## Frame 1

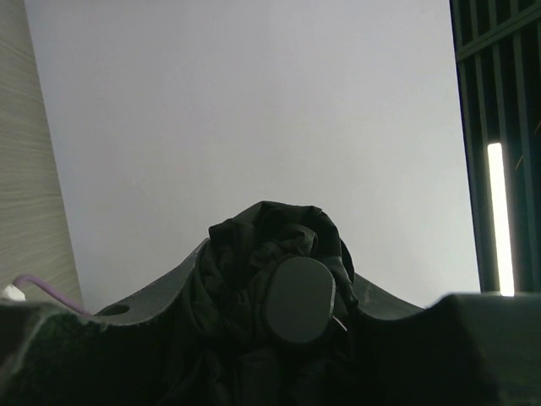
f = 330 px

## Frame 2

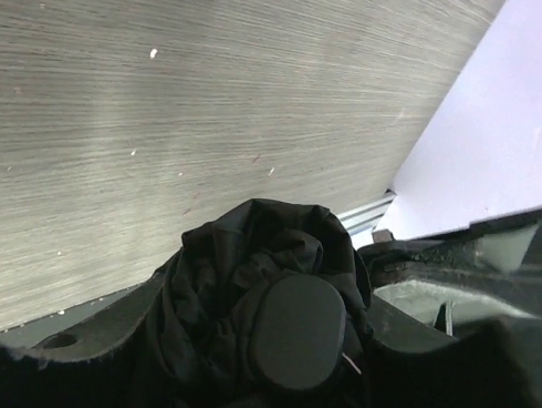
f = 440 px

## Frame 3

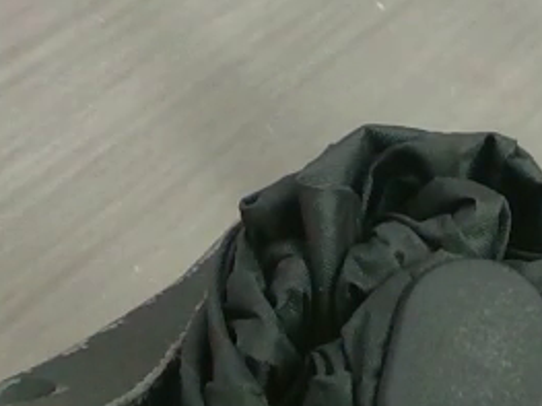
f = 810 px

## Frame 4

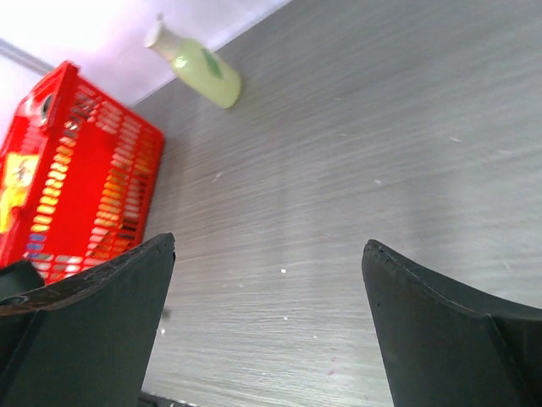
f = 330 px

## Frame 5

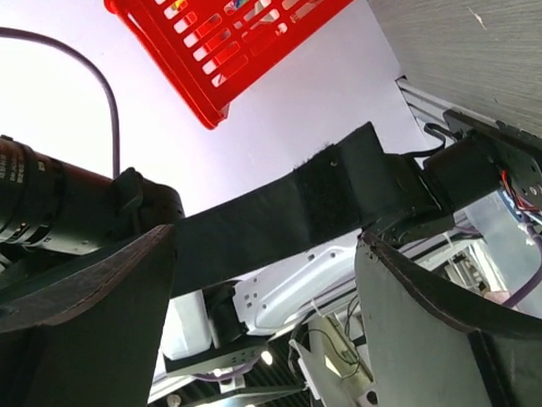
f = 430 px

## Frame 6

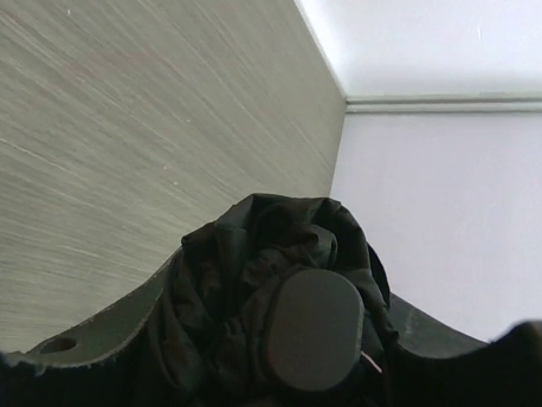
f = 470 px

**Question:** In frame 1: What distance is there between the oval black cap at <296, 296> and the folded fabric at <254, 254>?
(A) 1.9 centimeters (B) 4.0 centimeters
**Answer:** A

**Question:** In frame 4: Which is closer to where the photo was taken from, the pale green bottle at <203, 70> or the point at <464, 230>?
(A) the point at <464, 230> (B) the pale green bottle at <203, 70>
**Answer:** A

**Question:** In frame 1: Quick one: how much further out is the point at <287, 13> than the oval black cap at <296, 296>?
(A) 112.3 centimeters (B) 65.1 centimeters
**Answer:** B

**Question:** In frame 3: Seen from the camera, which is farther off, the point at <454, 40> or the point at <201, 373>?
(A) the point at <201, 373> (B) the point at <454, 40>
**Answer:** B

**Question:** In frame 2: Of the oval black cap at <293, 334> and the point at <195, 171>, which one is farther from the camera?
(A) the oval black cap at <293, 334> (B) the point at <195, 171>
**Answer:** B

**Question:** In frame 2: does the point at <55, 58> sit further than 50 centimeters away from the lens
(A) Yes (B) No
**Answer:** B

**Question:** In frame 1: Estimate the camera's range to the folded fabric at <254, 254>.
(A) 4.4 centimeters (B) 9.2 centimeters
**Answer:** B

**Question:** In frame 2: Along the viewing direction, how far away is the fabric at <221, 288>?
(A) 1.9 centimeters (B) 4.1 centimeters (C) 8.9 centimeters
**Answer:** C

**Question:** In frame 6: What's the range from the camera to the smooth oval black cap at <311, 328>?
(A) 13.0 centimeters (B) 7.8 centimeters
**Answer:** B

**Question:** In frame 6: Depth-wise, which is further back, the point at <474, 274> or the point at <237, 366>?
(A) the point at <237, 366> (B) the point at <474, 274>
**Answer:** B

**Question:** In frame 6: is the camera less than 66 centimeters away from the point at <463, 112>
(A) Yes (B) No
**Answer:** B

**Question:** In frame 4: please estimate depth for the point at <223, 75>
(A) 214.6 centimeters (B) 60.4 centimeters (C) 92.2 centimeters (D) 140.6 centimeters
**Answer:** B

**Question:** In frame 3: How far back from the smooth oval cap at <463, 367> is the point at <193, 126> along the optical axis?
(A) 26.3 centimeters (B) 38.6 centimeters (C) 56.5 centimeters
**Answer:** B

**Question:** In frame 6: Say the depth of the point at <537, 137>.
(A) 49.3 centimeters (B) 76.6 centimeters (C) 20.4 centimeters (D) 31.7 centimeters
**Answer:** B

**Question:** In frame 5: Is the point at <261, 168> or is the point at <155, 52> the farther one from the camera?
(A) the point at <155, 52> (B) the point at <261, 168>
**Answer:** B

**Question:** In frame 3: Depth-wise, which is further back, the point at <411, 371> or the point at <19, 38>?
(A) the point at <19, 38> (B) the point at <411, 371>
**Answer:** A

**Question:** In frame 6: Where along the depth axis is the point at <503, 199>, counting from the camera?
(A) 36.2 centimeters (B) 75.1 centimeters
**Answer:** B

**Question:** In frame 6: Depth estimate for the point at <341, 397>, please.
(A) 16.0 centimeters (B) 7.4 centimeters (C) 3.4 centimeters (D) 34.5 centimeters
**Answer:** B

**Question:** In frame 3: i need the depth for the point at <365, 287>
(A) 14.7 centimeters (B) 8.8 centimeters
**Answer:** B

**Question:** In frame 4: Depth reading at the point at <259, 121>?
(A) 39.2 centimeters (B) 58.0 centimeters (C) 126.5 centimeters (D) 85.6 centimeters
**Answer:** B

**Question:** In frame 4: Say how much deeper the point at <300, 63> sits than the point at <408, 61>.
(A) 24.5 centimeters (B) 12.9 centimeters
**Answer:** B

